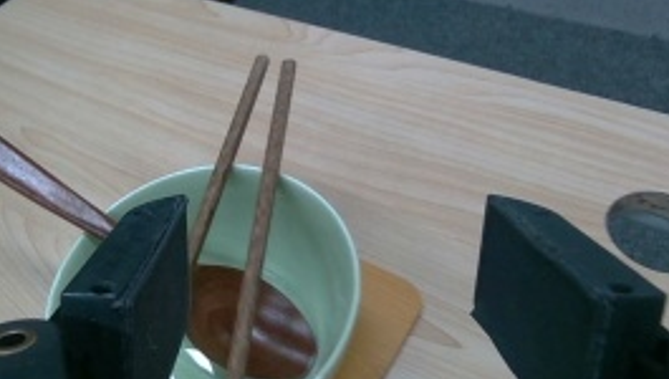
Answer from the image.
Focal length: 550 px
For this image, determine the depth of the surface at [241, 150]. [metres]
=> Estimated at 0.34 m.
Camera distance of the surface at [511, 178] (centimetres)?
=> About 31 cm from the camera.
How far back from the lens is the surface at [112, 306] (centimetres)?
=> It's roughly 6 cm from the lens.
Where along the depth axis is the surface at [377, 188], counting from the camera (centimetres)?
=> About 32 cm from the camera.
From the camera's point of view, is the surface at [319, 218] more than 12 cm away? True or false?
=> True
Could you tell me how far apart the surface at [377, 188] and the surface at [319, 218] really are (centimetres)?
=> I get 9 cm.
